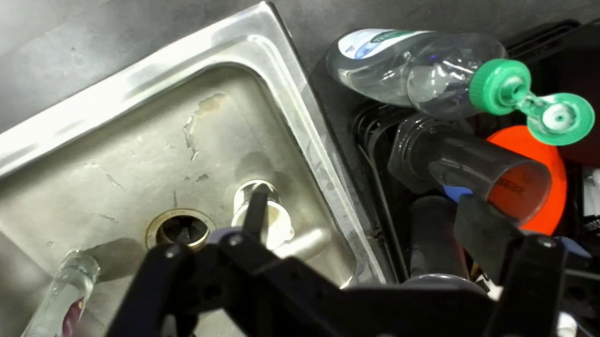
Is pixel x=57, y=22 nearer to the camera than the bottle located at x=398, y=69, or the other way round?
the bottle located at x=398, y=69

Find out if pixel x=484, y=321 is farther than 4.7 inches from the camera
nope

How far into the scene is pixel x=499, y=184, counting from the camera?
around 32.7 centimeters

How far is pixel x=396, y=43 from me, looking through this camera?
around 26.3 centimeters

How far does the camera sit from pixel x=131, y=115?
around 46.1 centimeters

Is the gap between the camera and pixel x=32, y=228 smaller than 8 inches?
nope

